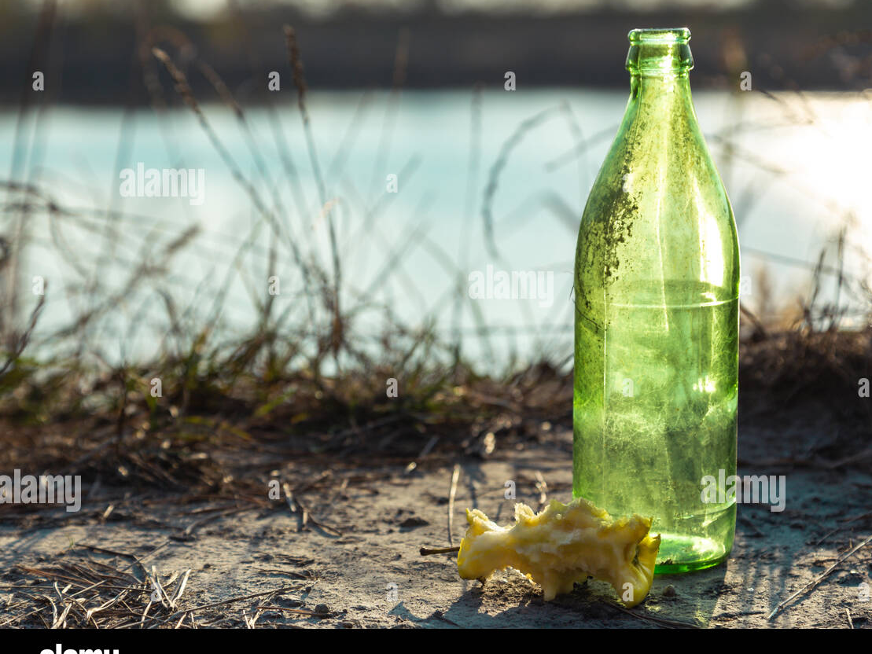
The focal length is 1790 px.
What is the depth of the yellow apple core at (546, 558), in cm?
72.8
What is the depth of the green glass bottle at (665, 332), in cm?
77.5
